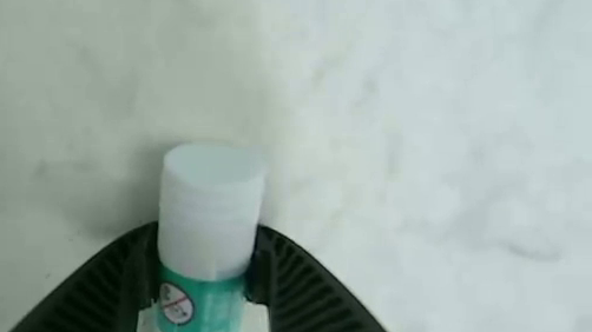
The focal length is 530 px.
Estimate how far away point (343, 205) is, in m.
0.146
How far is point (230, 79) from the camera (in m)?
0.129
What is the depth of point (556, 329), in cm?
16.3
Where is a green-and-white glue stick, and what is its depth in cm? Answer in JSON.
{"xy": [209, 188], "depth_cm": 11.0}
